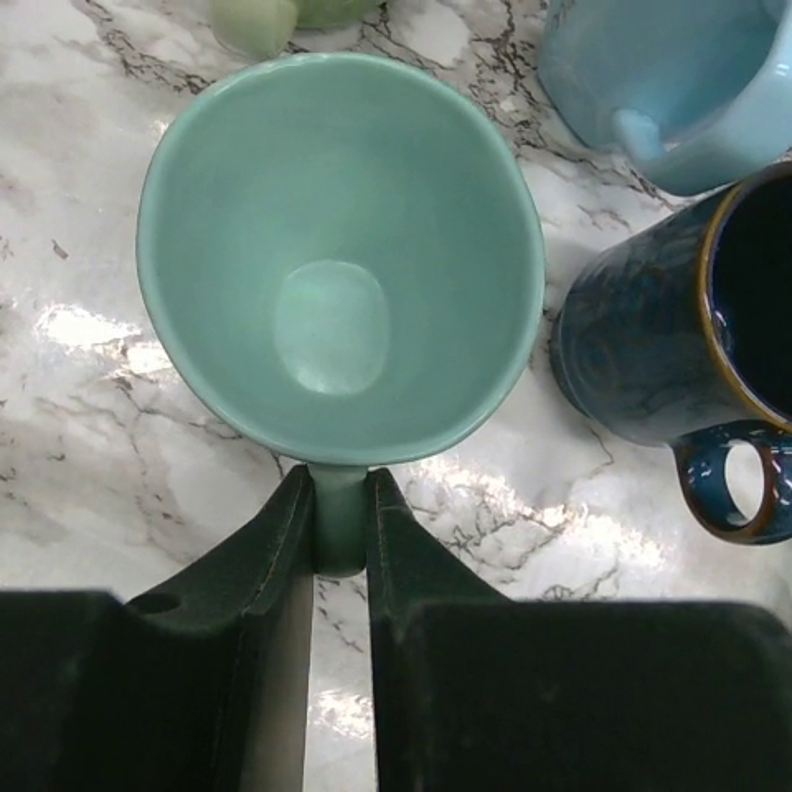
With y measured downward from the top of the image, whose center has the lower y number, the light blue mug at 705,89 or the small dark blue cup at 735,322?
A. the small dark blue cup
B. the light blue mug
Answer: B.
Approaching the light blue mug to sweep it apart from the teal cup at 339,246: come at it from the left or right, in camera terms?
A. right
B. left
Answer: B.
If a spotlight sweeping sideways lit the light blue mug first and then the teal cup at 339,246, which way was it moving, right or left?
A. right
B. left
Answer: B.
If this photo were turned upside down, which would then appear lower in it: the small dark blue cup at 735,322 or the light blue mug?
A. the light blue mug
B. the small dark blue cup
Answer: A.
